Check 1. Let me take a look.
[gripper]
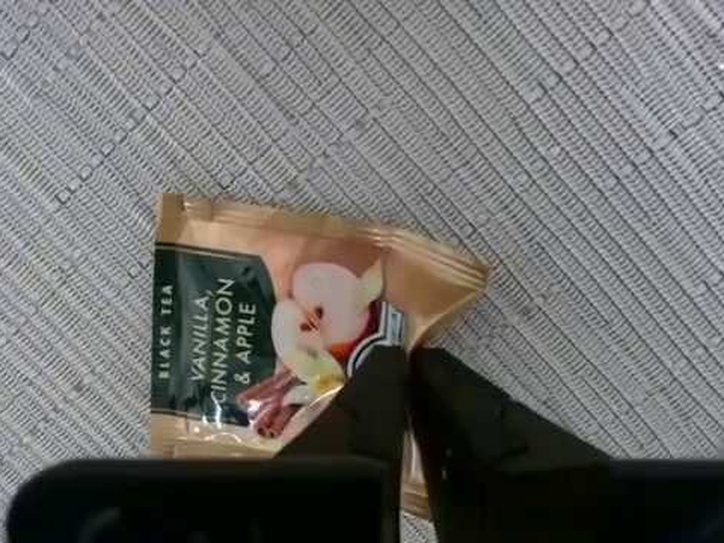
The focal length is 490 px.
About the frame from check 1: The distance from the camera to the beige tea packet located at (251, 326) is 12 cm.
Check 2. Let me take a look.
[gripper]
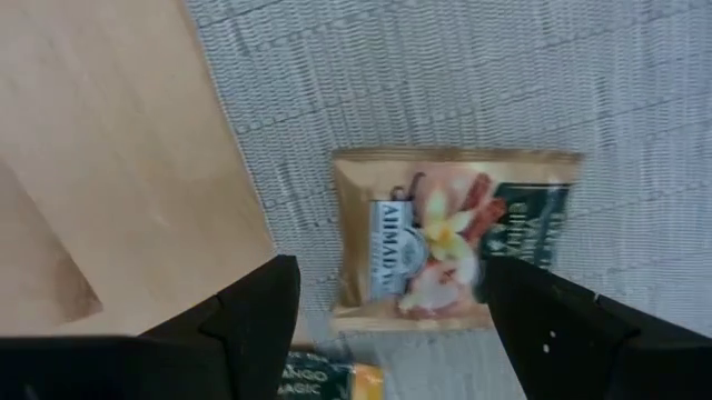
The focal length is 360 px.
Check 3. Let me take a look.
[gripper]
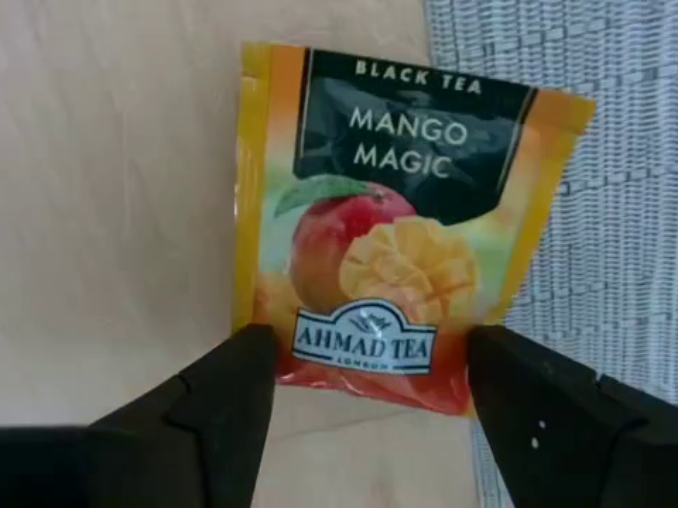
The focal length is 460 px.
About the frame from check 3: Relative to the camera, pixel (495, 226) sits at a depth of 9 cm.
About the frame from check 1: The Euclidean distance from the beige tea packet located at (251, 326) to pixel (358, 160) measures 5 cm.
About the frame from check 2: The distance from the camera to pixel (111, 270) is 13 cm.
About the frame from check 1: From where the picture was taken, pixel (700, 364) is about 12 cm away.
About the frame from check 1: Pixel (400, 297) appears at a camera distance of 11 cm.
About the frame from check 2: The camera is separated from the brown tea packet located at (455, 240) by 11 cm.
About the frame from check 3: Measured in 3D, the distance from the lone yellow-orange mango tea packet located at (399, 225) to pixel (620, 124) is 6 cm.
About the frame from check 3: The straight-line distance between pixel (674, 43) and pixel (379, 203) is 7 cm.
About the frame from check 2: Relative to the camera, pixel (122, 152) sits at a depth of 12 cm.
